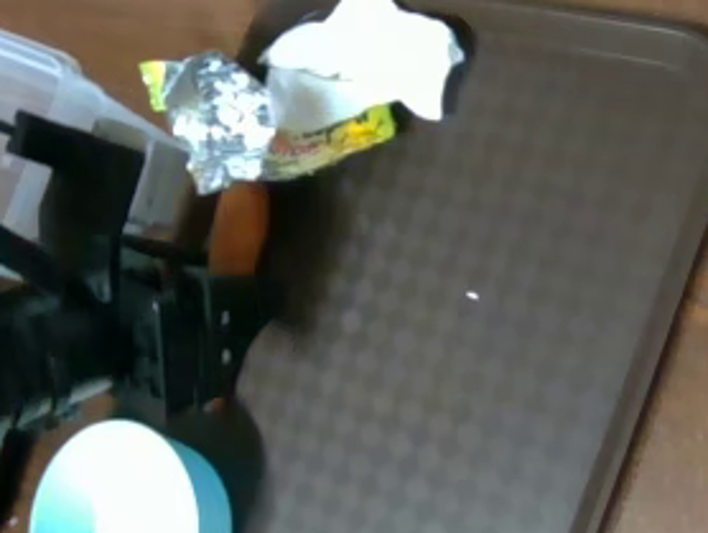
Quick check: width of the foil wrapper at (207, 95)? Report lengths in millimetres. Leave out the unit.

62

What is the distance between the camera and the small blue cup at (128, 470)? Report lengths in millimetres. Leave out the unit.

473

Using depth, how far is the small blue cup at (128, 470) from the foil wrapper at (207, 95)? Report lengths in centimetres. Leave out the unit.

22.0

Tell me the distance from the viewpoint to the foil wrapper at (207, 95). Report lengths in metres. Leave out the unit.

0.473

